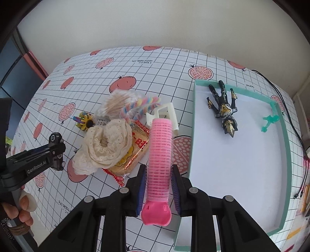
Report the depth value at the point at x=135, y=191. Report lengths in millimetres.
Somewhere near 78 mm.
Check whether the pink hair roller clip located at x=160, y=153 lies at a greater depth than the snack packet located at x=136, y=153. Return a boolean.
false
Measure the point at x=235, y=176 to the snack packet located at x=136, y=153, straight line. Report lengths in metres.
Roughly 0.168 m in a straight line.
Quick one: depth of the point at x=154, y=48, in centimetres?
That's 32.9 cm.
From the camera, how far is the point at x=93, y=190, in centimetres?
About 18.0 cm.
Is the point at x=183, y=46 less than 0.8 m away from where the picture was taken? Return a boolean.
true
